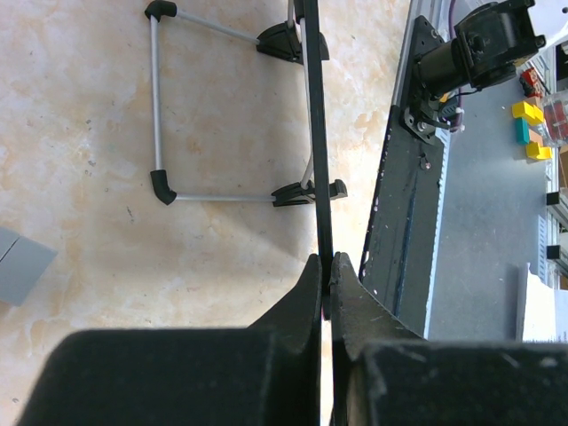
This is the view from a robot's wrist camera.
**Question:** Distance of the grey block at 8,286 from the gripper fingertips?
**Answer:** Approximately 0.168m

